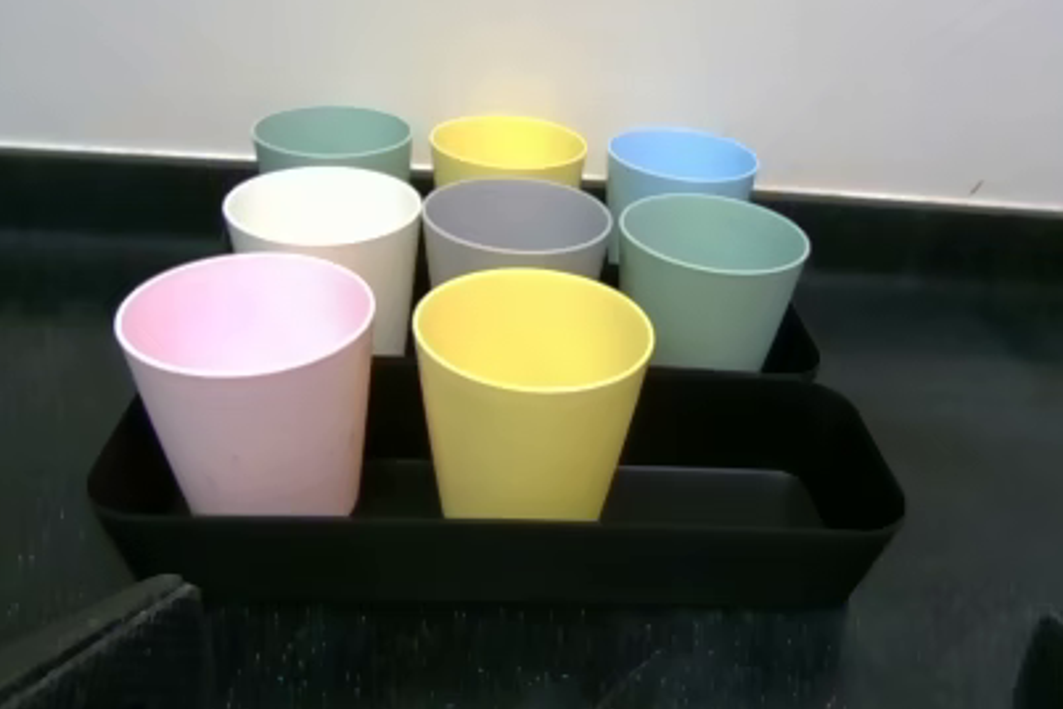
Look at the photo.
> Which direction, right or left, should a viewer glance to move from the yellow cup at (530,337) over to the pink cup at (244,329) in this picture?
left
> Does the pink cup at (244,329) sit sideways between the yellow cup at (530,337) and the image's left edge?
yes
